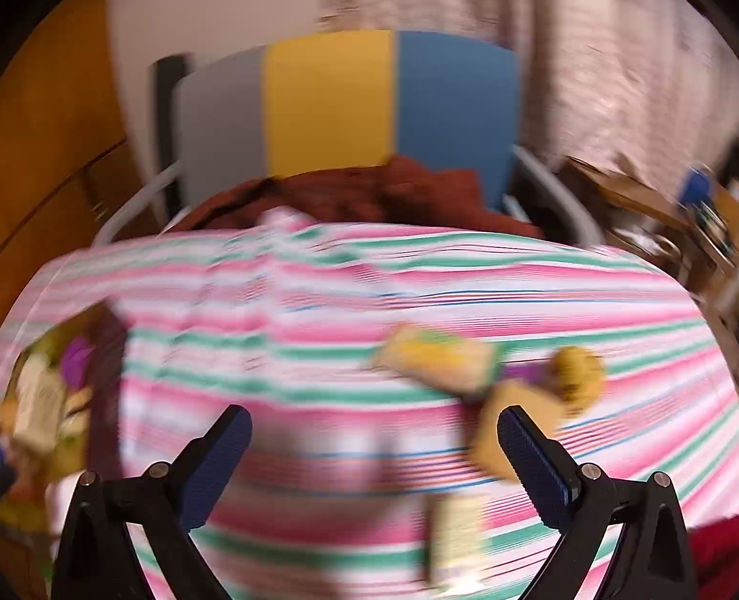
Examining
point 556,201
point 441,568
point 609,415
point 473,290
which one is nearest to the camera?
point 441,568

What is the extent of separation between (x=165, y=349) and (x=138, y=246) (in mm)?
301

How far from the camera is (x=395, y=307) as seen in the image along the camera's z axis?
30.2 centimetres

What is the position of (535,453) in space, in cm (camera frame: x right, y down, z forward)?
(5.2, 4.7, 7.3)

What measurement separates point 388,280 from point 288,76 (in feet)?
2.559

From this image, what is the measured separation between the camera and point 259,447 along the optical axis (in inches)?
7.85

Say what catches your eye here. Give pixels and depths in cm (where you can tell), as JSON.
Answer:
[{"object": "tan block", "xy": [492, 437]}, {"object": "striped cloth", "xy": [355, 300], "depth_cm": 31.0}]

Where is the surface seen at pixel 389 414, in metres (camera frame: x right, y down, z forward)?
(0.016, 0.093, 0.228)

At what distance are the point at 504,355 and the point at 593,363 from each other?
3.16 inches

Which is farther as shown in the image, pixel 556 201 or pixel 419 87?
pixel 419 87

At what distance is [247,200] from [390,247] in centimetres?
42.1

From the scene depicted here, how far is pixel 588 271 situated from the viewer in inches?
13.80

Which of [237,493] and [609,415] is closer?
[237,493]

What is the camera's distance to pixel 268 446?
0.201 m

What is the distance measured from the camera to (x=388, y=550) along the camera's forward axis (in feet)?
0.490

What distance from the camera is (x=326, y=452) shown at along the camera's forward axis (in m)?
0.204

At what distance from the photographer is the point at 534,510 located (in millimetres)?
160

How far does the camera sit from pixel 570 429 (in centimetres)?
20.5
